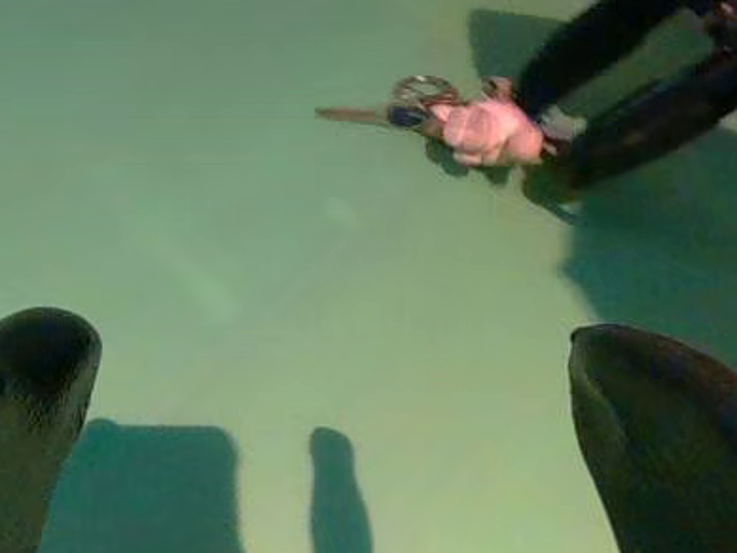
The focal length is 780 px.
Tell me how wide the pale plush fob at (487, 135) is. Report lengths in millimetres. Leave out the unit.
25
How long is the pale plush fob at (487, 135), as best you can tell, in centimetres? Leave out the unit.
3.7
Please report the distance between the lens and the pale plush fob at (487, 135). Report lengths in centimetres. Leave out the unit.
29.6
